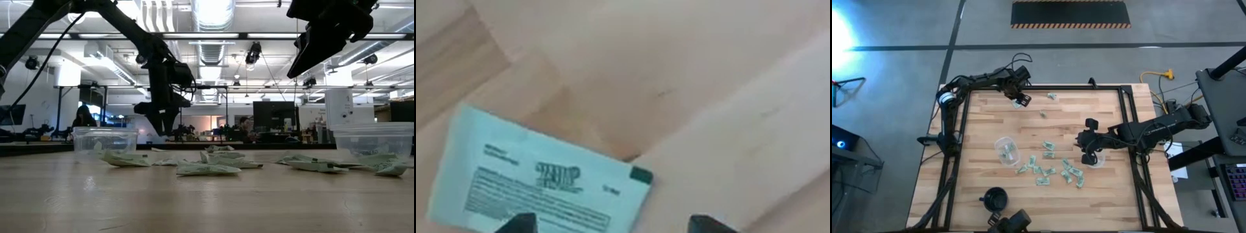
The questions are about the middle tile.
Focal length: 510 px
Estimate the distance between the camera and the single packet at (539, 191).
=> ~149 mm.
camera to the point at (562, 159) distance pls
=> ~149 mm.
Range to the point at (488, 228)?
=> ~150 mm.
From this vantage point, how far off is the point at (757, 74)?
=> ~155 mm.
